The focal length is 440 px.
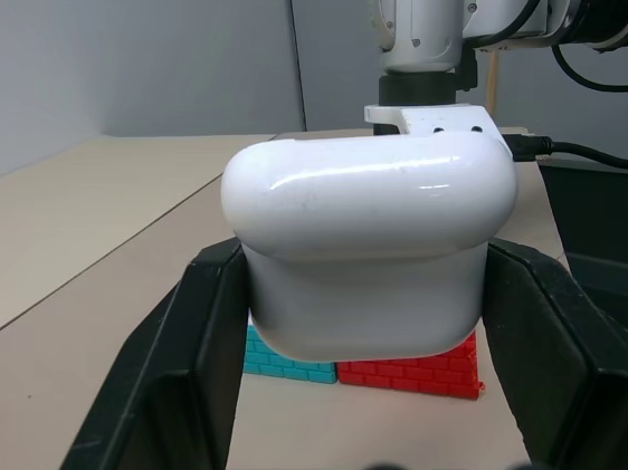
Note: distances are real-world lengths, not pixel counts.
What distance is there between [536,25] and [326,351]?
267mm

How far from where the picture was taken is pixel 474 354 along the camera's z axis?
0.208 meters

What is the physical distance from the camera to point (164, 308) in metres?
0.071

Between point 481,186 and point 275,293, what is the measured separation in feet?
0.142

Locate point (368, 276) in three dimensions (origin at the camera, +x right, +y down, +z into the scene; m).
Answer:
(0.010, 0.008, 0.085)

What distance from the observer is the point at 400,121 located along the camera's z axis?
24.7 cm

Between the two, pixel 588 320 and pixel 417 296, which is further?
pixel 417 296

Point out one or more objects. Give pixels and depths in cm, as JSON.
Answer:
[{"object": "case", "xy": [371, 242], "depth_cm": 7.4}]

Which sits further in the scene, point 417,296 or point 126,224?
point 126,224

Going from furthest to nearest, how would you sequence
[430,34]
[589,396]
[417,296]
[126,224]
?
1. [126,224]
2. [430,34]
3. [417,296]
4. [589,396]

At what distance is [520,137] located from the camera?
245 mm

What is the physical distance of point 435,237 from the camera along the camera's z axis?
73 millimetres

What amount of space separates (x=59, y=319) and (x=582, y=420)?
0.335 metres

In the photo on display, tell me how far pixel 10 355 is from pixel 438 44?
32.7 cm

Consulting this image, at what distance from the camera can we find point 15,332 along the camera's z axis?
30.5cm

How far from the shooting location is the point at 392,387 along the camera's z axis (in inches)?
8.60

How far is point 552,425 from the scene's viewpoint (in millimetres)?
66

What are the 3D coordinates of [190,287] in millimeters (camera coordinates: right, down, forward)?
(-21, 9, 75)
